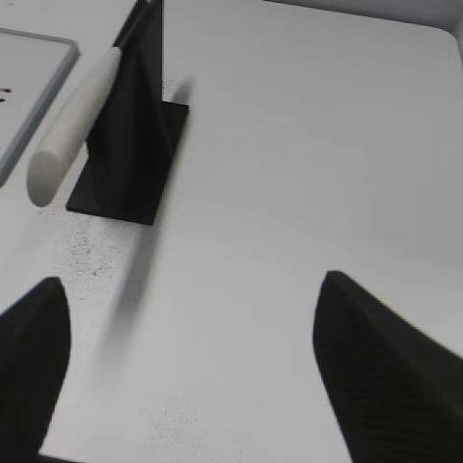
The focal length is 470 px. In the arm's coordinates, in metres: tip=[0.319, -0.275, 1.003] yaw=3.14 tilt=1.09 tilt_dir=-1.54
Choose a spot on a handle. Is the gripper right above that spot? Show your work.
Handle: at (74, 124)
Where the gripper would land: below the picture
Offset right in the picture ≈ -0.070 m
Offset up in the picture ≈ 0.155 m
Picture right, in the arm's axes = (cos(yaw), sin(yaw)) = (cos(3.14), sin(3.14)) = (-1.000, 0.002)
Picture up, in the arm's axes = (-sin(yaw), cos(yaw)) = (-0.002, -1.000)
Move = offset right * picture right + offset up * picture up = -0.070 * (-1.000, 0.002) + 0.155 * (-0.002, -1.000) = (0.070, -0.155) m
New position = tip + move = (0.319, -0.275) + (0.070, -0.155) = (0.389, -0.430) m
Distance to move = sqrt(0.070^2 + (-0.155)^2) = 0.170 m
Lined up (within 0.02 m)? 0.170 >= 0.02, so no
